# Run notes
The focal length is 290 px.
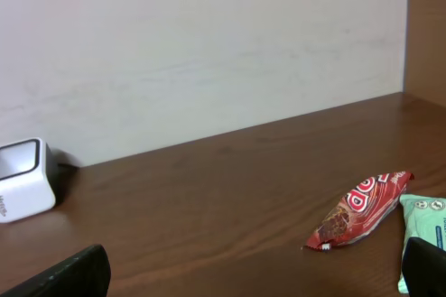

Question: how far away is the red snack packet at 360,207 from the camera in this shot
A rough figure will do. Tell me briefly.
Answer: Approximately 0.35 meters.

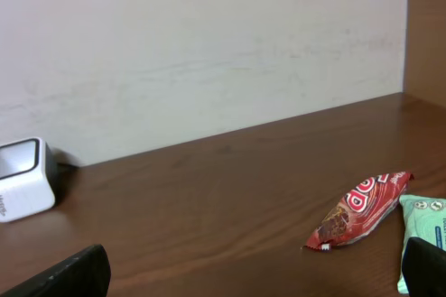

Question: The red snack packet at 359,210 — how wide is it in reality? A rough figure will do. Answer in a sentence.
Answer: It measures about 0.05 meters.

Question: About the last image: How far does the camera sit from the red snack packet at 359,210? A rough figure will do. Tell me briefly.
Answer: 0.35 meters.

